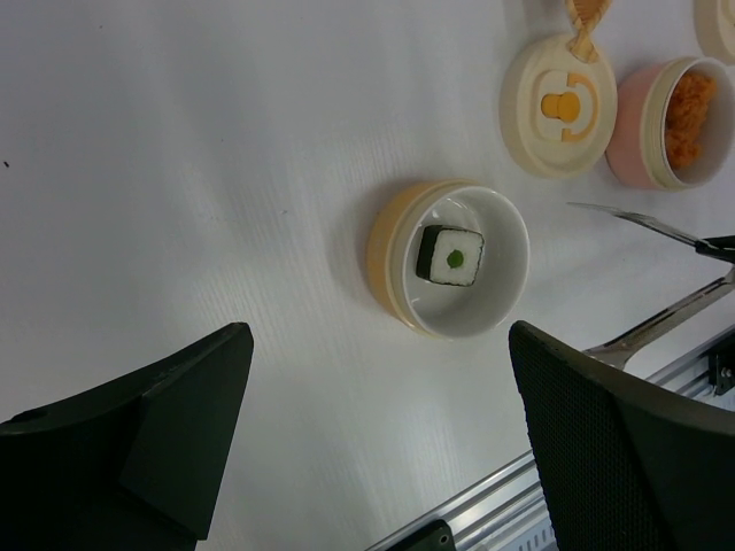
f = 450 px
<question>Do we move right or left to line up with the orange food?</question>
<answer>right</answer>
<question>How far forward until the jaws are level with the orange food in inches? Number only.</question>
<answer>11.7</answer>
